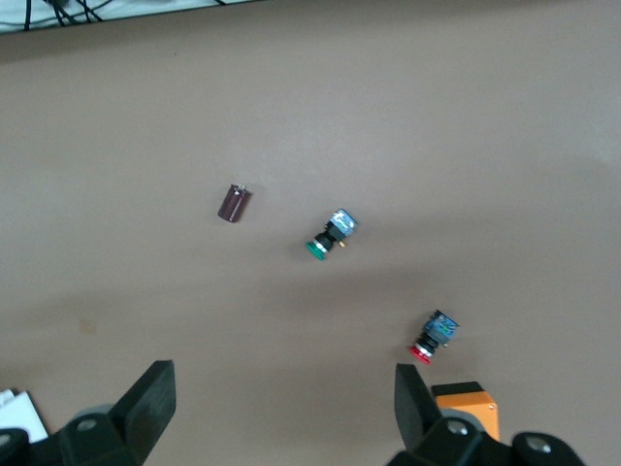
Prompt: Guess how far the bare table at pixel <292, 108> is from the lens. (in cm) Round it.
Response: 55 cm

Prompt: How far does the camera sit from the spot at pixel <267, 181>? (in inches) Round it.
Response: 22 in

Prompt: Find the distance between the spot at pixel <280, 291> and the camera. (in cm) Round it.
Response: 59 cm

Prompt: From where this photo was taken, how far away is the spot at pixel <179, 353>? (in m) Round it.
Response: 0.61 m

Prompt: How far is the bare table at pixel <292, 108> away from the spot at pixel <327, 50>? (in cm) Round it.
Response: 10 cm

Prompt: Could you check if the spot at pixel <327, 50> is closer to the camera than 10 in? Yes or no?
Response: no

